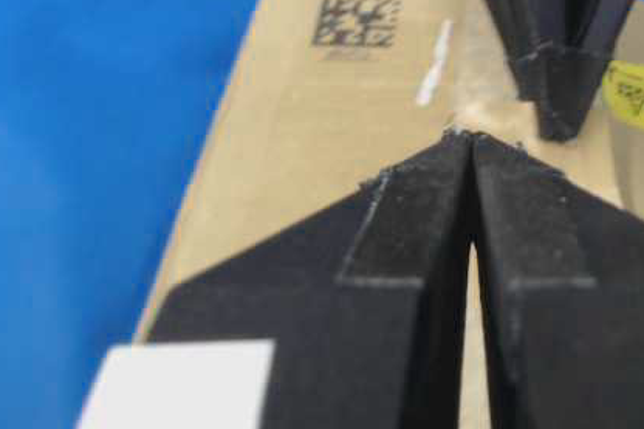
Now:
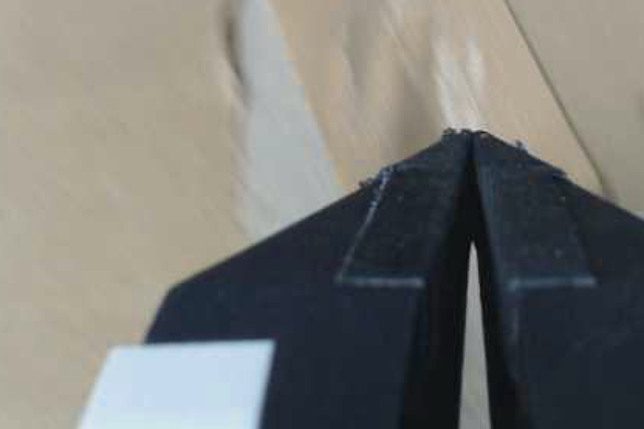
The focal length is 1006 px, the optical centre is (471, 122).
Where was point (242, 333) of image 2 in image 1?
on the gripper
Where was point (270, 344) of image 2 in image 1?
on the gripper
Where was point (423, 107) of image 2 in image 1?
hidden
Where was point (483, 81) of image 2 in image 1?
hidden
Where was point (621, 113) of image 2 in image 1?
out of view
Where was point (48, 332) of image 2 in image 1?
hidden
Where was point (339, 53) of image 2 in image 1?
hidden
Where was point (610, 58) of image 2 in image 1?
out of view
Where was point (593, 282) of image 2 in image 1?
on the gripper
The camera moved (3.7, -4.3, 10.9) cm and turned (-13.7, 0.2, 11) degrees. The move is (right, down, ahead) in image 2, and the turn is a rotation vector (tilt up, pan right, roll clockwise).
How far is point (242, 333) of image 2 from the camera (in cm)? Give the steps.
Same point in image 1: it moves with the camera, so can't triangulate
Depth by eye ≈ 8.8 cm
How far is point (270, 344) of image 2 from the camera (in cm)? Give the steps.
Same point in image 1: it moves with the camera, so can't triangulate
Depth by eye ≈ 8.6 cm
